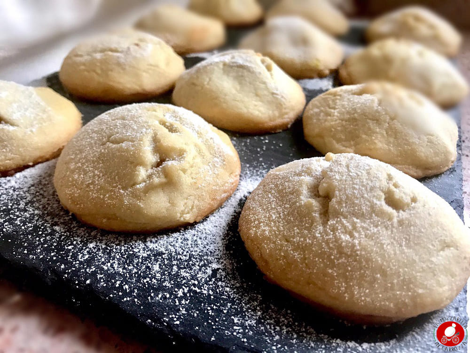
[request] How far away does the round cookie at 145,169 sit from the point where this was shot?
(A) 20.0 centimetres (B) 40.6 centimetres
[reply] (A)
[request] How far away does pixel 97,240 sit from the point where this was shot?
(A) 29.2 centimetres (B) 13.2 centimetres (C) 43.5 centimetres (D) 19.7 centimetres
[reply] (D)
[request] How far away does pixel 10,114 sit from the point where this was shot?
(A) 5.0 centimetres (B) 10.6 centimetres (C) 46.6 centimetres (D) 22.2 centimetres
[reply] (D)
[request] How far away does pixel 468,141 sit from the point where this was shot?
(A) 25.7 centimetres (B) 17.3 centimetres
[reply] (A)
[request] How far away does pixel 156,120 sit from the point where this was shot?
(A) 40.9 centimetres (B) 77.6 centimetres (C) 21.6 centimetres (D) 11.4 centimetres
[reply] (C)
